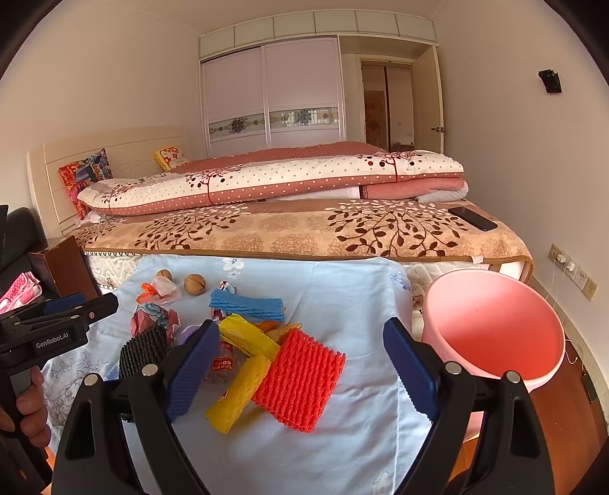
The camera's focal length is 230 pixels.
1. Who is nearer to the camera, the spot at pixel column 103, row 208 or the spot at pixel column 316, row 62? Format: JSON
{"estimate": "spot at pixel column 103, row 208"}
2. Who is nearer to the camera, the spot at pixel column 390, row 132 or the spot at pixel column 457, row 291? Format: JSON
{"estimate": "spot at pixel column 457, row 291"}
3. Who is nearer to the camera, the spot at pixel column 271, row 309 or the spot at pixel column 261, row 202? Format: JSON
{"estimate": "spot at pixel column 271, row 309"}
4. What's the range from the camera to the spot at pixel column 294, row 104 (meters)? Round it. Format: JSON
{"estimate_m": 2.23}
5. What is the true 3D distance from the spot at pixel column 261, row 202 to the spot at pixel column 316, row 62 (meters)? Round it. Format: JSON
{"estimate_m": 2.35}
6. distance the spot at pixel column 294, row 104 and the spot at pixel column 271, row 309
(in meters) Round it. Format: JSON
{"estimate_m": 2.66}
